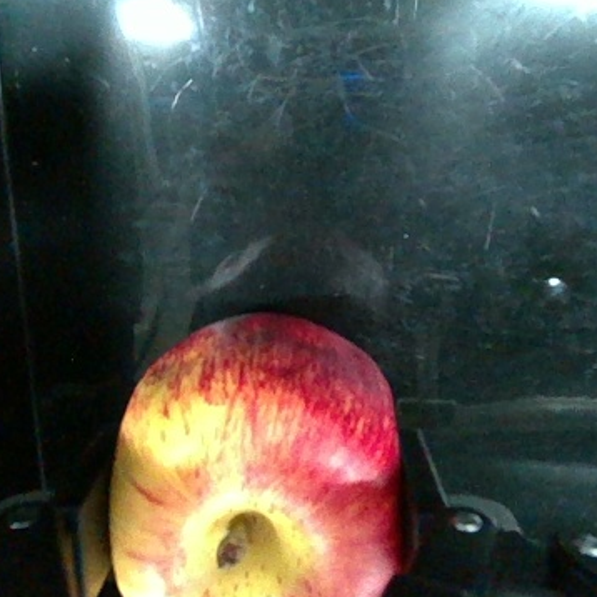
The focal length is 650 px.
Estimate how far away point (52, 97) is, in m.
0.170
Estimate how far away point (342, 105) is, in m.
0.162
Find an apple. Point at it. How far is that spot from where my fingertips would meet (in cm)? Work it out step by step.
Where the fingertips would meet: pixel (261, 478), depth ~ 16.4 cm
Apple: pixel (257, 494), depth ~ 12.4 cm
Forward = object depth - fingertip depth = 12.4 - 16.4 = -4.0 cm
Right of the fingertips ~ 0.2 cm
Down from the fingertips ~ -1.2 cm
Distance = sqrt(forward**2 + right**2 + down**2) = sqrt((-4.0)**2 + 0.2**2 + (-1.2)**2) = 4.2 cm
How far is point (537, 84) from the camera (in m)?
0.156
